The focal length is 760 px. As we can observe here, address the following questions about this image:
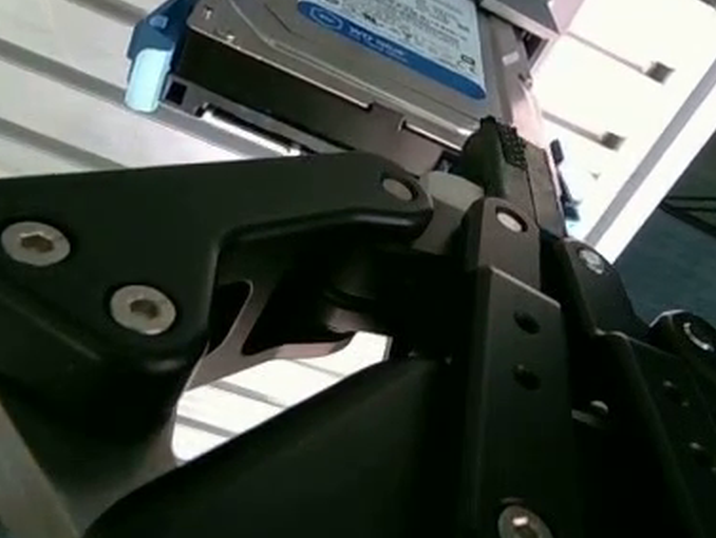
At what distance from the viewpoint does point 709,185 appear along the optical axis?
122.7cm

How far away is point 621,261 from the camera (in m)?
1.366

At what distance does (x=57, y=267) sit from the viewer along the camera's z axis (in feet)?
0.262

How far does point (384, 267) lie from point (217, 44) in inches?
3.28

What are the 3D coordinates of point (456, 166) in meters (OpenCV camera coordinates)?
(0.021, -0.022, 0.161)

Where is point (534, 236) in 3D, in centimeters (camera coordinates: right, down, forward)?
(3.0, -0.5, 12.5)

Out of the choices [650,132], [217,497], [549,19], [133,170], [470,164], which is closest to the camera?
[217,497]

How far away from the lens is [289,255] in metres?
0.104

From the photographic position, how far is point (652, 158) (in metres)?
0.353

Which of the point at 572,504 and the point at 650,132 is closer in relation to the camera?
the point at 572,504

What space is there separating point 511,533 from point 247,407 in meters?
0.418

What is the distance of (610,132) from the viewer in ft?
1.138

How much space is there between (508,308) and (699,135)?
0.960 ft

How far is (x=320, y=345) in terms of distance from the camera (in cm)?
11.6

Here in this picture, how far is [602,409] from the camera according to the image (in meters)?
0.098

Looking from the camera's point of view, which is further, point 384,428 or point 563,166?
point 563,166

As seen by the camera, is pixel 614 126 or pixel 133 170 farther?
pixel 614 126

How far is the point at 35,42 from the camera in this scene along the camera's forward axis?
340 millimetres

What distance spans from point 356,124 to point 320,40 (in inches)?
1.04

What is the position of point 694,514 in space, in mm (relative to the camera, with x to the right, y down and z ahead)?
(34, 25, 75)

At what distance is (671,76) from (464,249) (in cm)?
26.0

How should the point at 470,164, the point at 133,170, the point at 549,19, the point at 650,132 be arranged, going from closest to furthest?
the point at 133,170, the point at 470,164, the point at 549,19, the point at 650,132
